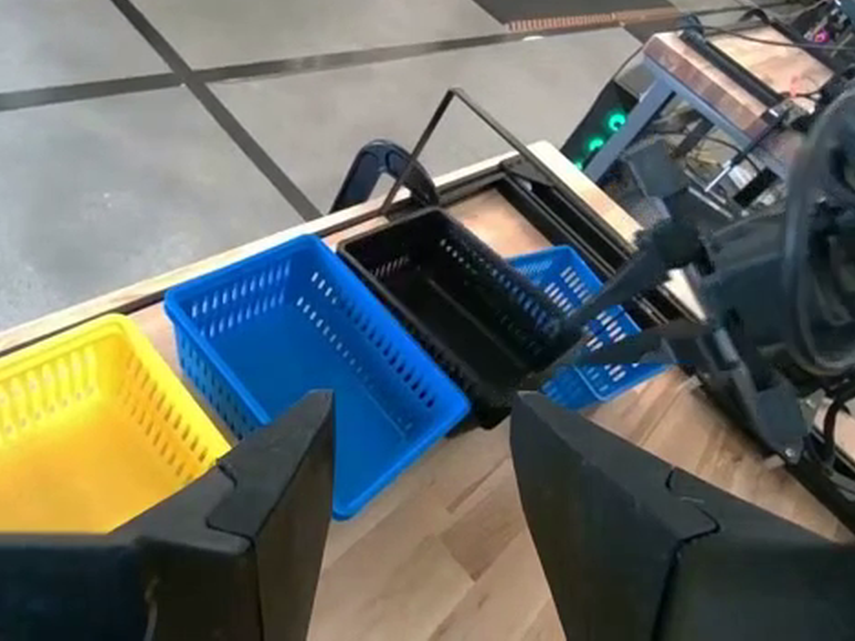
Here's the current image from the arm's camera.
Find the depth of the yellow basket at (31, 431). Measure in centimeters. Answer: about 31.2 centimeters
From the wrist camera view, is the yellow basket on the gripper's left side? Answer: yes
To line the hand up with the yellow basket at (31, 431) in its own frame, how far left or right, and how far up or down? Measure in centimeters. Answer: 19.6 centimeters to the left, 10.8 centimeters down
